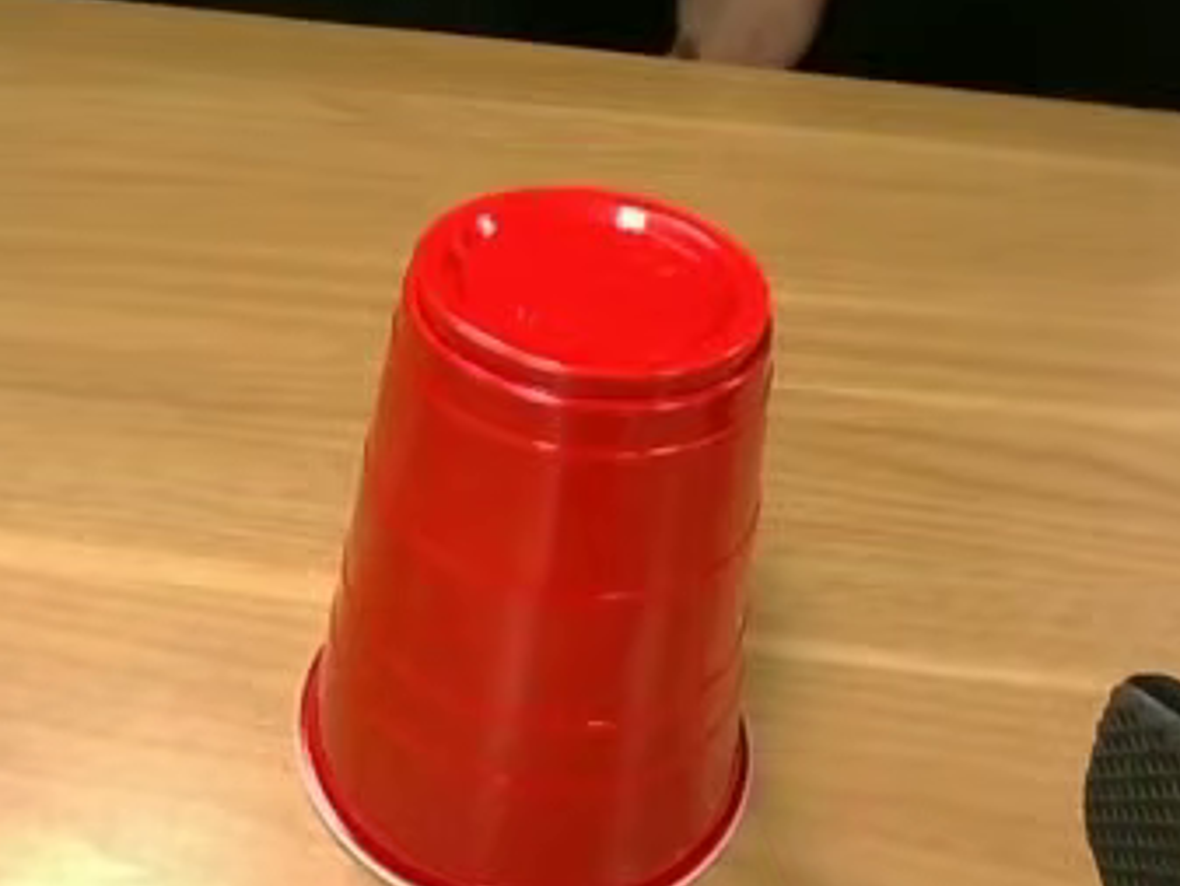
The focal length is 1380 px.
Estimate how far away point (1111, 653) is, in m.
0.322
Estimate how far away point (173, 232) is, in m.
0.458
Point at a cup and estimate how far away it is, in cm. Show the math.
Pixel: (526, 740)
Opposite edges: (349, 545), (744, 566)
Size in the image = sqrt((744 - 349)^2 + (566 - 545)^2) = 396 px
Actual size: about 7.0 cm
Distance = focal length * actual size / size in the image = 1380 * 7.0 / 396 = 24.4 cm
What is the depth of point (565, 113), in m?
0.561
